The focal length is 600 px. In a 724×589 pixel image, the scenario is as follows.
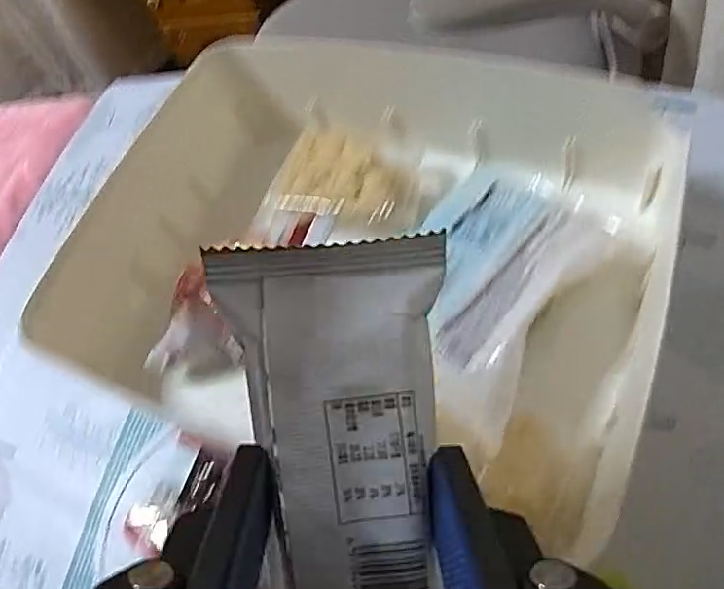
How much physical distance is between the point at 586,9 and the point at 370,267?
0.500 meters

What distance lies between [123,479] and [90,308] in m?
0.108

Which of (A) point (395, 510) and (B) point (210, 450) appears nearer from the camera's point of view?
(A) point (395, 510)

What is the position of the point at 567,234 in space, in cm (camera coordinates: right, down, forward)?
(10.4, -3.1, 28.7)

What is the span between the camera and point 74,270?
0.326 metres

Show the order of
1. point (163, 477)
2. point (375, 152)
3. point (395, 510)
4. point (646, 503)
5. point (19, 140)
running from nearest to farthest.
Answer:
1. point (395, 510)
2. point (646, 503)
3. point (163, 477)
4. point (375, 152)
5. point (19, 140)

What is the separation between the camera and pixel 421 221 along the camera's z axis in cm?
35.1

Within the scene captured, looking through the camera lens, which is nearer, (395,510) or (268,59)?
(395,510)

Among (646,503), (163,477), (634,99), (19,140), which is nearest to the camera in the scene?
(646,503)

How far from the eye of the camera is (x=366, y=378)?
4.60 inches

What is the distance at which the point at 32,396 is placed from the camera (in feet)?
1.256

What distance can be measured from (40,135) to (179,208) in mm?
527

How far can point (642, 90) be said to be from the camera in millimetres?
281

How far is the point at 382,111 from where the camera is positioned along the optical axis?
0.384 m

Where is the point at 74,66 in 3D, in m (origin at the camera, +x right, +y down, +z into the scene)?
(-0.800, -0.642, 1.442)

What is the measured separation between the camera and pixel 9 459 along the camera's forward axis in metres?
0.361

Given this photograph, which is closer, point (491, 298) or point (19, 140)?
point (491, 298)

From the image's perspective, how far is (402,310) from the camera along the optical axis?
120 millimetres

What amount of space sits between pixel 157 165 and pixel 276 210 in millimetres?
88

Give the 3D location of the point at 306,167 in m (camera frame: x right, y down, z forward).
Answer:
(-0.036, -0.083, 0.382)

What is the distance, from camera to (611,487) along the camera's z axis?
0.201 metres

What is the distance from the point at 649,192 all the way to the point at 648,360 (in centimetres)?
15.5

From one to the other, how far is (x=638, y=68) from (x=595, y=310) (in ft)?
1.739
